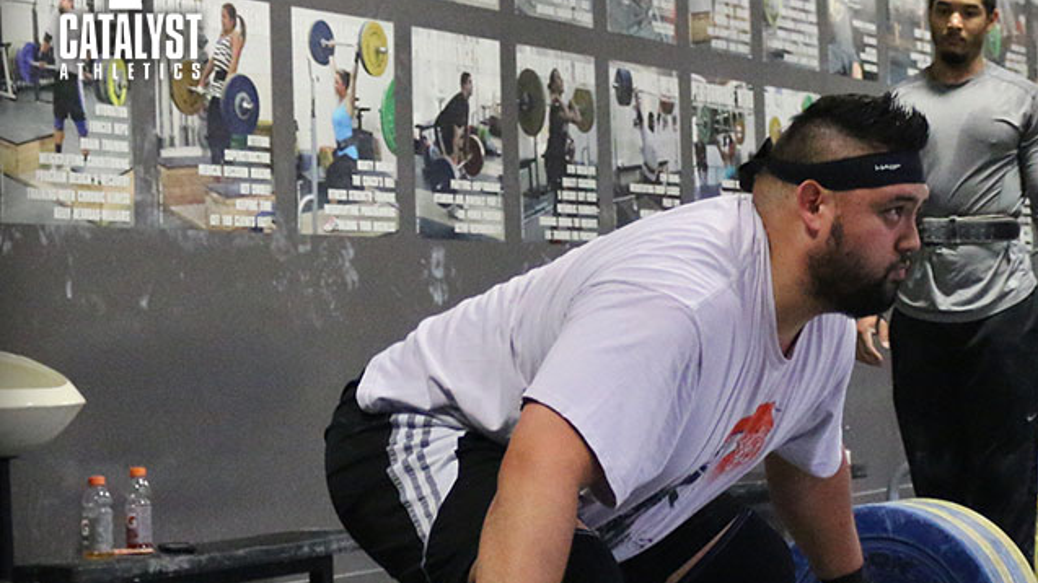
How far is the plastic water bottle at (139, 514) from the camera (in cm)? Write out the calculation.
Edges: (137, 466), (140, 552)
True size: about 17.0 cm
Apparent size = sqrt((140 - 137)^2 + (552 - 466)^2) = 86 px
Focal length: about 1960 px
Distance = focal length * true size / apparent size = 1960 * 17.0 / 86 = 387.4 cm
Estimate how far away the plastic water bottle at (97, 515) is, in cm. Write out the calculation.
Edges: (97, 474), (97, 556)
True size: about 15.7 cm
Apparent size = 556 - 474 = 82 px
Distance = focal length * true size / apparent size = 1960 * 15.7 / 82 = 375.3 cm
